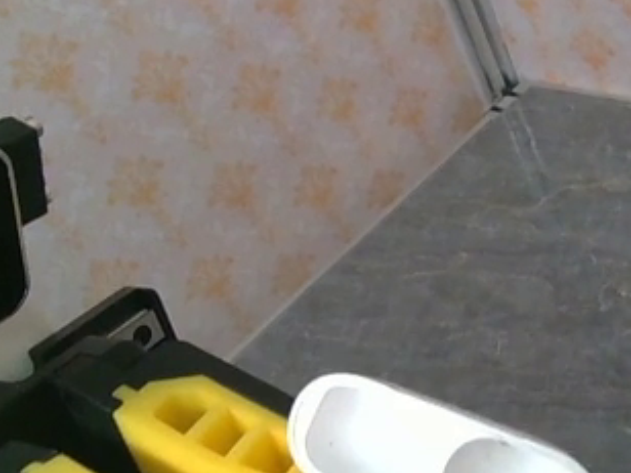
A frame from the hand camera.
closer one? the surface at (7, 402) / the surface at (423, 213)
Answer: surface at (7, 402)
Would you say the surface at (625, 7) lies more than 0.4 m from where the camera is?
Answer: Yes
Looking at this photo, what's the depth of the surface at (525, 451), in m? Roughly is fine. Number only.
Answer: 0.14
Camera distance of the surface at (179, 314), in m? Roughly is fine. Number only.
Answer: 0.81
